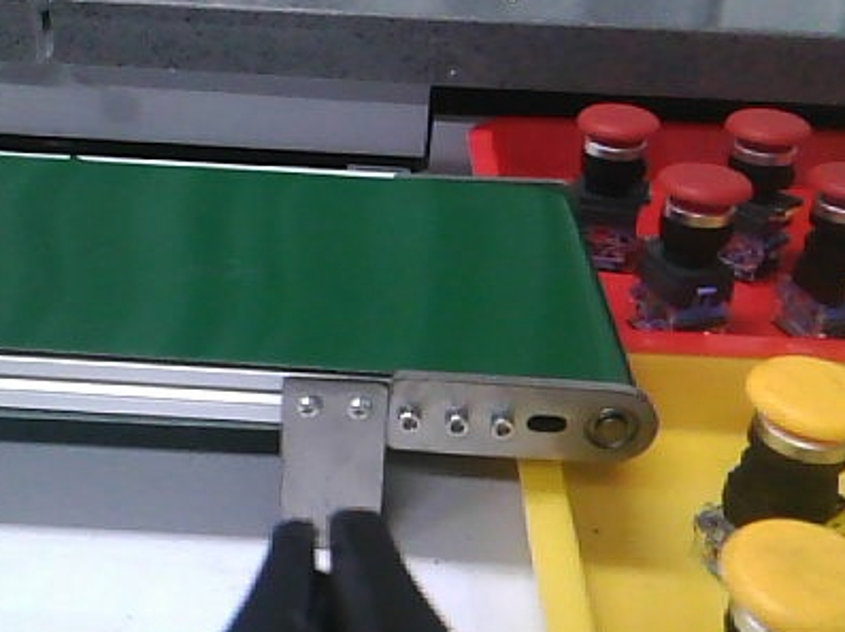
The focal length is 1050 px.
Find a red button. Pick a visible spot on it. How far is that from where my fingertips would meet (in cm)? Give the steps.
Where the fingertips would meet: pixel (345, 599), depth ~ 11.7 cm
Red button: pixel (616, 124), depth ~ 48.8 cm
Forward = object depth - fingertip depth = 48.8 - 11.7 = 37.1 cm
Right of the fingertips ~ 13.5 cm
Down from the fingertips ~ -11.9 cm
Straight-line distance = sqrt(forward**2 + right**2 + down**2) = sqrt(37.1**2 + 13.5**2 + (-11.9)**2) = 41.2 cm
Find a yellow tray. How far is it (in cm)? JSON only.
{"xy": [635, 603], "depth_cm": 33.2}
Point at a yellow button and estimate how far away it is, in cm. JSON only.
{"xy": [797, 575], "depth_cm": 24.4}
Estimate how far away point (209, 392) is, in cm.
32.8
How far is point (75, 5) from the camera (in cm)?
58.7
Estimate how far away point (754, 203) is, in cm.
49.9
